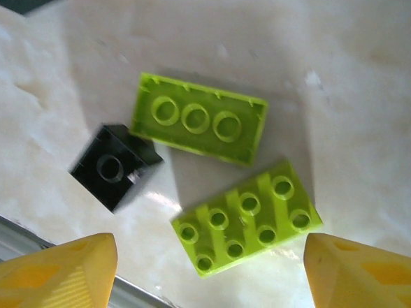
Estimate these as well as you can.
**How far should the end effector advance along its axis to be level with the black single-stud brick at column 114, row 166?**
Looks like 0.049 m.

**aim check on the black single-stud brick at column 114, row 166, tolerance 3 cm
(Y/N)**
N

